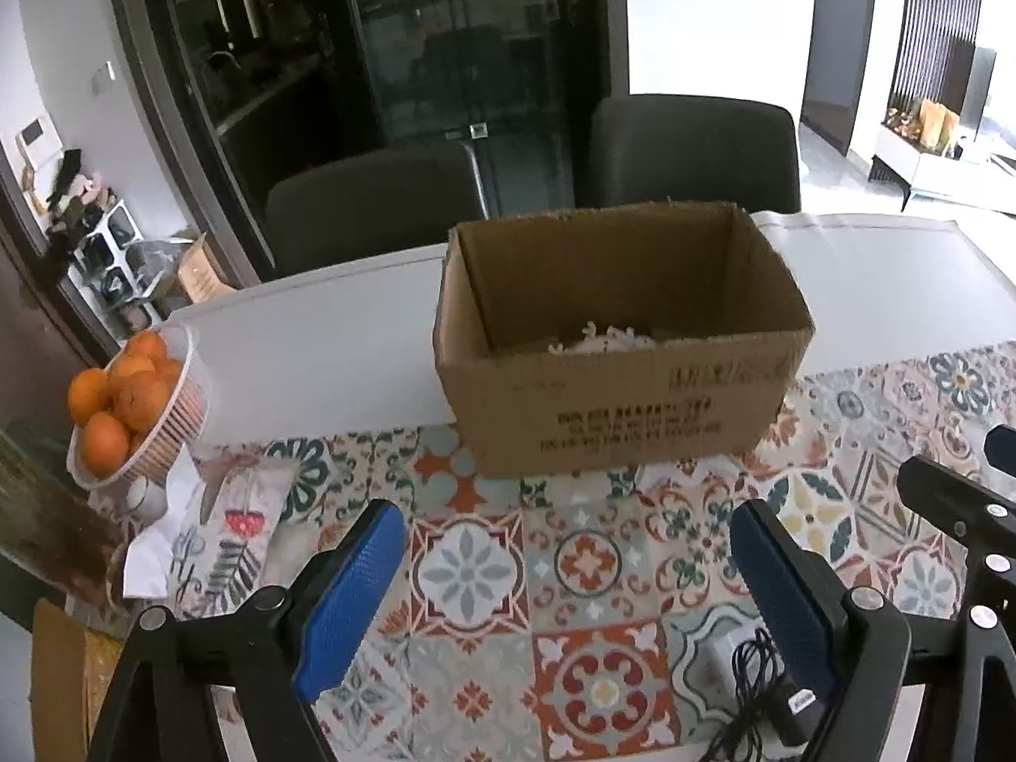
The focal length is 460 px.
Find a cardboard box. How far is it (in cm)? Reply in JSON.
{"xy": [694, 276], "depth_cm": 39.6}
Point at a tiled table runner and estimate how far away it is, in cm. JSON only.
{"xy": [549, 618], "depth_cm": 30.1}
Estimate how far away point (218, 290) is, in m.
1.418
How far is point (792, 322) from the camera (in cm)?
28.0
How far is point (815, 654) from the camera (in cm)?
6.3
